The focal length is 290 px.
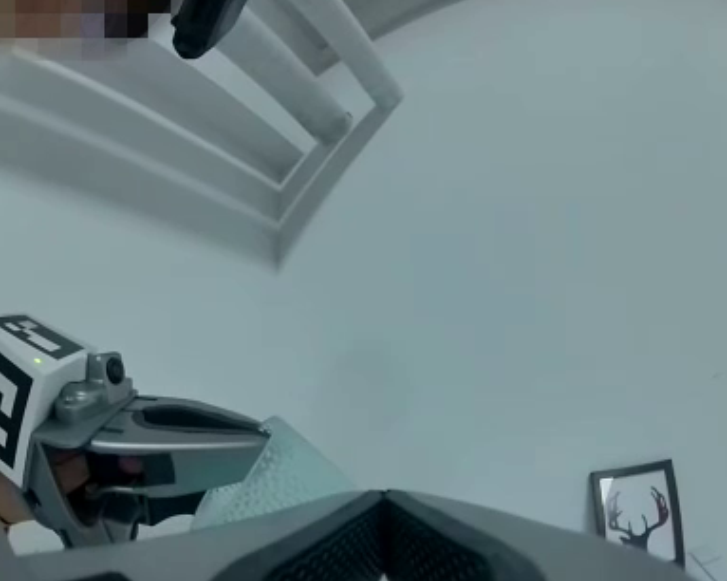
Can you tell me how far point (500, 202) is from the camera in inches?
22.43

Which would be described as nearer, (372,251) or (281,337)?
(372,251)

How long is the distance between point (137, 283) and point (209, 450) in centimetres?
61.5

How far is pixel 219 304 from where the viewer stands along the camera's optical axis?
2.352 ft

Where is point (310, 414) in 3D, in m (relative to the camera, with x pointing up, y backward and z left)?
(-0.317, -0.691, 0.142)

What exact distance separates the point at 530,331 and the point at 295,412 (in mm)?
613

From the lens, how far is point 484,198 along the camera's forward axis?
0.59 metres

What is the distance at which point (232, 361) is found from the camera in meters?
0.69

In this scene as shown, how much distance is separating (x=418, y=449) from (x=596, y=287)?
0.46 metres

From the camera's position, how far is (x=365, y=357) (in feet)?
2.12

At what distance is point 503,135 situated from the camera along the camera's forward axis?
1.997 feet

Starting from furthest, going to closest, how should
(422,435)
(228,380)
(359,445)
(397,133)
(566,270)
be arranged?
(397,133) > (228,380) > (359,445) > (422,435) > (566,270)

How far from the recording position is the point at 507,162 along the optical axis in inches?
23.02

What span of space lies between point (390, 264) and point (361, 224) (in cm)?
15.7

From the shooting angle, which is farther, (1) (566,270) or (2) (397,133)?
(2) (397,133)

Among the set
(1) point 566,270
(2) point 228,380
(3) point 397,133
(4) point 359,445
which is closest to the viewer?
(1) point 566,270

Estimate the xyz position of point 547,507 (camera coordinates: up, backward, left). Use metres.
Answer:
(-0.362, -0.344, -0.318)

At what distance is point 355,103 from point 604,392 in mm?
1088

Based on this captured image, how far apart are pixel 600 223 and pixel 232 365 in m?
0.87

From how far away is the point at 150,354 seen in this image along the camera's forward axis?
540 mm

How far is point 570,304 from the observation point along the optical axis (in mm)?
437

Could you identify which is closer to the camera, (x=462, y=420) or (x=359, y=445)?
(x=462, y=420)

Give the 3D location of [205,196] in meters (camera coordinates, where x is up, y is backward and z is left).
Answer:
(0.278, -0.777, 0.444)
